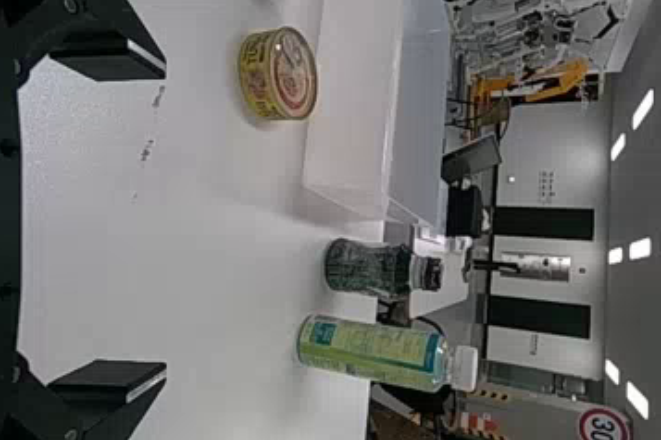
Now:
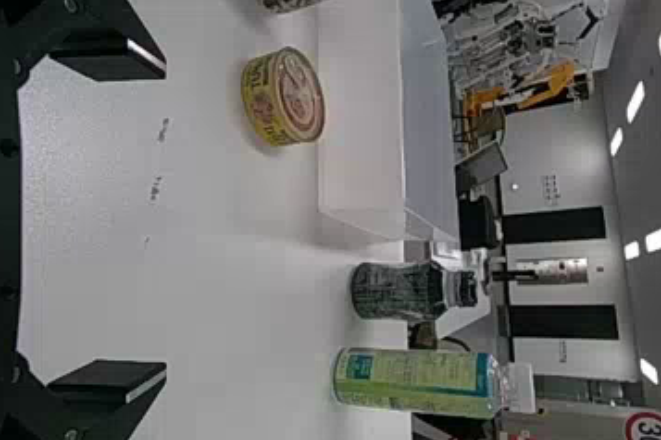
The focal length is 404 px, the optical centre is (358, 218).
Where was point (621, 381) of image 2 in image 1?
[584, 378]
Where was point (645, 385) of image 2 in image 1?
[606, 384]
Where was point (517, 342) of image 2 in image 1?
[491, 331]
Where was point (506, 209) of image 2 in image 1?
[499, 200]
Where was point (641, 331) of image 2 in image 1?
[611, 334]
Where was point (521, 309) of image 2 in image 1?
[499, 299]
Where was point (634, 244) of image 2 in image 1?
[618, 250]
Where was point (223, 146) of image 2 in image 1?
[214, 116]
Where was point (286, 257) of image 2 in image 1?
[264, 225]
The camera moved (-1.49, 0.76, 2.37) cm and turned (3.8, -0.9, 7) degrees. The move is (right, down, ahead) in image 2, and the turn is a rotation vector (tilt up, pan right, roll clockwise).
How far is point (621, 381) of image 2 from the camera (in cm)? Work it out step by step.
In image 1: (584, 378)
Lens distortion: small
Without the rotation = (584, 378) rotated by (-3.8, 0.9, -7) degrees = (619, 381)
Disparity in x = 619 - 621 = -2 px, too small to triangulate
Estimated depth ~ 750.5 cm
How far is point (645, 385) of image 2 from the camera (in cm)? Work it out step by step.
In image 1: (606, 384)
Lens distortion: small
Without the rotation = (606, 384) rotated by (-3.8, 0.9, -7) degrees = (643, 385)
Disparity in x = 643 - 645 = -2 px, too small to triangulate
Estimated depth ~ 720.5 cm
